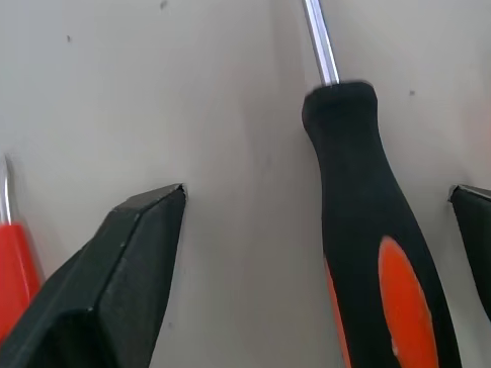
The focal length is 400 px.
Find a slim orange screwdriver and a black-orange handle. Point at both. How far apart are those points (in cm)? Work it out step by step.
Slim orange screwdriver: at (8, 269), depth ~ 9.9 cm
Black-orange handle: at (380, 269), depth ~ 8.2 cm
Difference across the image ~ 8.9 cm
Depth difference = 9.9 - 8.2 = 1.7 cm
Straight-line distance = sqrt(difference across the image**2 + depth difference**2) = sqrt(8.9**2 + 1.7**2) = 9.1 cm
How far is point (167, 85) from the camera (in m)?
0.112
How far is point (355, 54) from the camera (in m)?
0.114
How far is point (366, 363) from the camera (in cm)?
8.0
